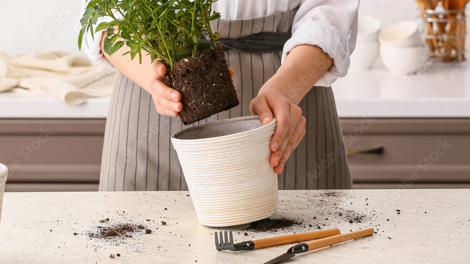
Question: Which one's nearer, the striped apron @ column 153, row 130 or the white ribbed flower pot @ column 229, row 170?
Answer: The white ribbed flower pot sits closer.

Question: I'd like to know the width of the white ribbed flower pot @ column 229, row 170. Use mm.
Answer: My estimate is 146 millimetres.

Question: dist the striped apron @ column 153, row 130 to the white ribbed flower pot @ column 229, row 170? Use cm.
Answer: approx 41.7 centimetres

